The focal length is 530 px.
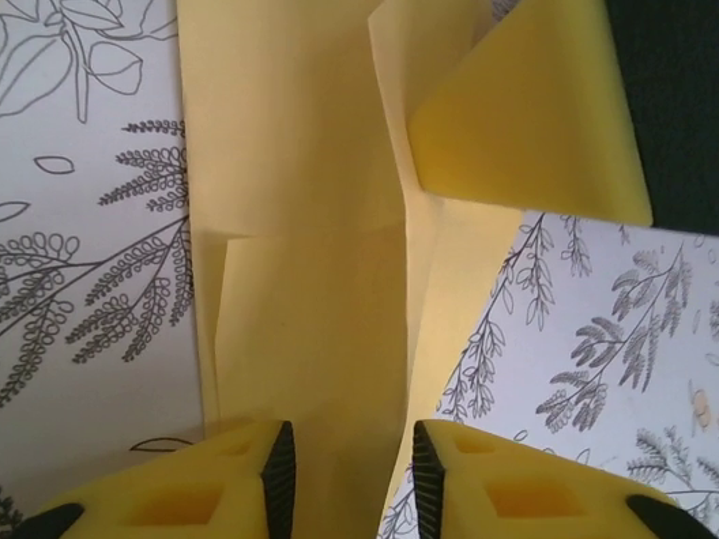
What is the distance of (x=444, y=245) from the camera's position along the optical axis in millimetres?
128

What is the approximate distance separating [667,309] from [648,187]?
0.15 meters

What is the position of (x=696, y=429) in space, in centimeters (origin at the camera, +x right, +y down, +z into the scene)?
(12.1, 5.7, 19.4)

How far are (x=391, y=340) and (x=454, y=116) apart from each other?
4.7 centimetres

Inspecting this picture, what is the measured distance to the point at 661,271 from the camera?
0.633 ft

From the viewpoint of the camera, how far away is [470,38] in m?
0.14

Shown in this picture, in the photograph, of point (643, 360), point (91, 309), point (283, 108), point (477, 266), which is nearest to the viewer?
point (91, 309)

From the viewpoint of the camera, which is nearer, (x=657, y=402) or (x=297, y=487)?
(x=297, y=487)

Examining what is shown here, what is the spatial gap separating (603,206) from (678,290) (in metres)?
0.16

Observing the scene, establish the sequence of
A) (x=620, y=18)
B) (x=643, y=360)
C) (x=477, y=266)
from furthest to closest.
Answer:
(x=643, y=360)
(x=477, y=266)
(x=620, y=18)

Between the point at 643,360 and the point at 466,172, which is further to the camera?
the point at 643,360

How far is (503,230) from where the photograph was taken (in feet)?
0.47

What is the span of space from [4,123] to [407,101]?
80 millimetres

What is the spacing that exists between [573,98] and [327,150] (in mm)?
56

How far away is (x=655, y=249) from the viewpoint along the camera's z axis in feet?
0.63

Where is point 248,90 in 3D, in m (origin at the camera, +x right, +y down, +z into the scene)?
(-0.022, -0.035, 0.103)

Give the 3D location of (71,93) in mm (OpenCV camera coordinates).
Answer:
(-48, -29, 85)

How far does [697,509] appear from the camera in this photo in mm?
188

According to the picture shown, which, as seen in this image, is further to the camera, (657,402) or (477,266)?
(657,402)

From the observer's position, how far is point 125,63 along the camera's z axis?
9.0 centimetres

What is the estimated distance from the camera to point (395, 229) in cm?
11.3

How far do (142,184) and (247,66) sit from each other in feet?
0.11

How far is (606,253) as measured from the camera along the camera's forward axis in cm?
17.3
